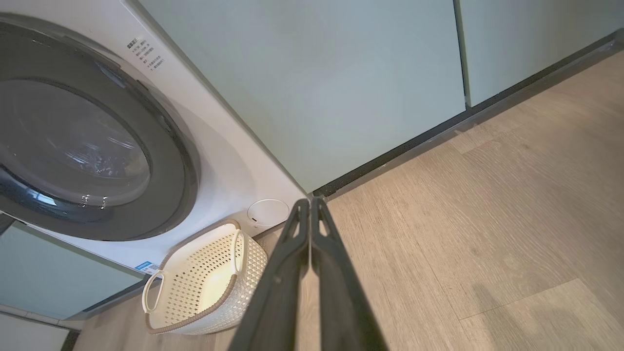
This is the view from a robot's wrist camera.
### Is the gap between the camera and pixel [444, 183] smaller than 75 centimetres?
yes

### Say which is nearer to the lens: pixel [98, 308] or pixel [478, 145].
pixel [478, 145]

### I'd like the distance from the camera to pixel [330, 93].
44.6 centimetres

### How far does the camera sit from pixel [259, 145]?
49.5 centimetres

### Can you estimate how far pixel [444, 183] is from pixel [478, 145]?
13.2 centimetres

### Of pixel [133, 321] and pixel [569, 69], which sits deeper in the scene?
pixel [133, 321]

